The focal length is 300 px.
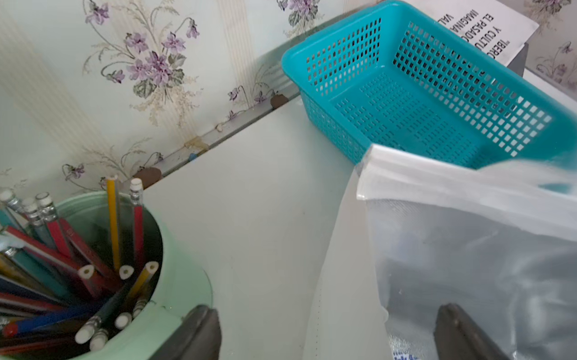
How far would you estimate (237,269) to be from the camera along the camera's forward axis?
37.1 centimetres

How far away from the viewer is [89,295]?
0.24 m

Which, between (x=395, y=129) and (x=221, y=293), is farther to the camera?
(x=395, y=129)

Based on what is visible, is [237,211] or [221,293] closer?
[221,293]

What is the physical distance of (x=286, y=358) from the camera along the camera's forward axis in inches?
12.97

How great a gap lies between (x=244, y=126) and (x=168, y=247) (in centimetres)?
28.7

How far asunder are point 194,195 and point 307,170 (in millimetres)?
150

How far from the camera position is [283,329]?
0.34 metres

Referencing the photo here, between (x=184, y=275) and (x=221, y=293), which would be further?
(x=221, y=293)

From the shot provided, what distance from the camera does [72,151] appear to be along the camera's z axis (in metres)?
0.38

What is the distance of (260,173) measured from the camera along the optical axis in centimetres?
42.9

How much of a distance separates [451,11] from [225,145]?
1.470ft

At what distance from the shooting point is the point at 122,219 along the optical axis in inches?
9.59

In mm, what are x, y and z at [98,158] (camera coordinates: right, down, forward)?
(-225, -27, 401)

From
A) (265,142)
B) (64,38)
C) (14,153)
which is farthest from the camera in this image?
(265,142)

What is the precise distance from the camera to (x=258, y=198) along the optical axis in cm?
41.1

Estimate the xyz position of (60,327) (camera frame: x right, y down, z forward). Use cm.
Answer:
(-13.7, 8.2, 21.7)

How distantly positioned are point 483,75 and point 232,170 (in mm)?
390

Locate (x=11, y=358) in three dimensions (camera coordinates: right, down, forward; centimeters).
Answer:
(-15.1, 9.1, 20.2)

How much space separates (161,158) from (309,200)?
0.724 feet

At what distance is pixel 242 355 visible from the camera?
0.33m

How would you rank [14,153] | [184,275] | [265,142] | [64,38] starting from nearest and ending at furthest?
[184,275] → [64,38] → [14,153] → [265,142]

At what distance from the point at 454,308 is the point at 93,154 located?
0.42 meters
